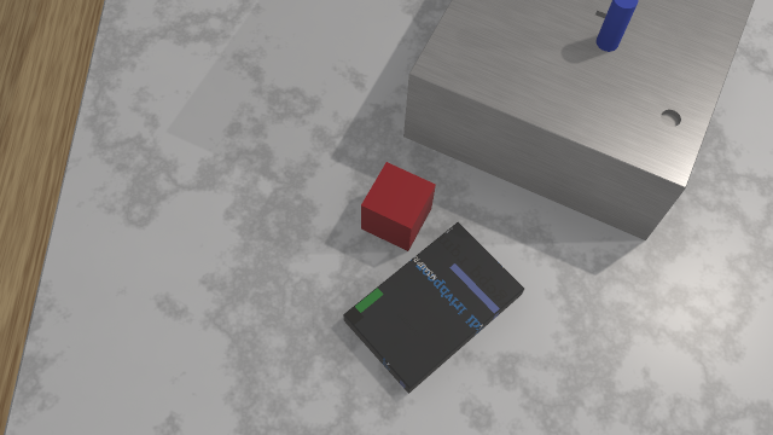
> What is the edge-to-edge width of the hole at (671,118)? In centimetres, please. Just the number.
1.3
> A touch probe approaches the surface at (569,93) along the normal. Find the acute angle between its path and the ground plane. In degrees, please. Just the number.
90
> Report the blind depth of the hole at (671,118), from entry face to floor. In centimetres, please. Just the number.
0.5
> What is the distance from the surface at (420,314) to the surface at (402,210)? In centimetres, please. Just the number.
6.9
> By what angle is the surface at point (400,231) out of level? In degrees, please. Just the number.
89
